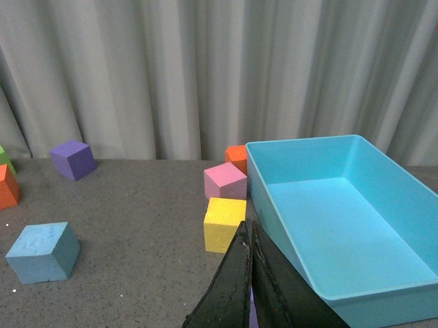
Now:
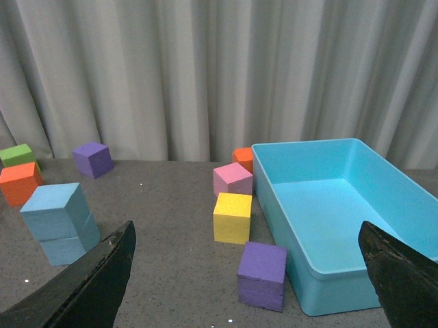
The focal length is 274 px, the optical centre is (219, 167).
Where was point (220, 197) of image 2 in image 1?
[212, 203]
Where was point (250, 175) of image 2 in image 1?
[244, 176]
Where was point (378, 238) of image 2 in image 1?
on the gripper
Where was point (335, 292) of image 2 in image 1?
[342, 315]
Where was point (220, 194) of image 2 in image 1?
[212, 199]
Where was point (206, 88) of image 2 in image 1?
[195, 81]
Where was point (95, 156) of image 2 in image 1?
[75, 157]
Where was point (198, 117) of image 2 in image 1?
[187, 112]
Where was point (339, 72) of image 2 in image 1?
[338, 63]
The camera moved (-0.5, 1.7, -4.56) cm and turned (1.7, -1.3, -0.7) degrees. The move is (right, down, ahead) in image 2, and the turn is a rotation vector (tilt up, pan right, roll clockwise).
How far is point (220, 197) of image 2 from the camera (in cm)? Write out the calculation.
Match in image 1: (212, 203)
Lens distortion: small
Corrected for the turn = (212, 203) rotated by (-1.7, 1.3, 0.7) degrees = (218, 211)
Parallax in y = 211 − 197 = 14 px
Pixels from centre = 211 − 167 = 44 px
Depth = (focal length × move down − pixels from centre × move ahead) / parallax = (274 × 1.7 − 44 × (-4.56)) / 14 = (465.8 − (-200.64)) / 14 = 666.44 / 14 = 47.6 cm
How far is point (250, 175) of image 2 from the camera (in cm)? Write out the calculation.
Match in image 1: (244, 176)
Lens distortion: small
Corrected for the turn = (244, 176) rotated by (-1.7, 1.3, 0.7) degrees = (250, 185)
Parallax in y = 185 − 175 = 10 px
Pixels from centre = 185 − 167 = 18 px
Depth = (focal length × move down − pixels from centre × move ahead) / parallax = (274 × 1.7 − 18 × (-4.56)) / 10 = (465.8 − (-82.08)) / 10 = 547.88 / 10 = 54.8 cm
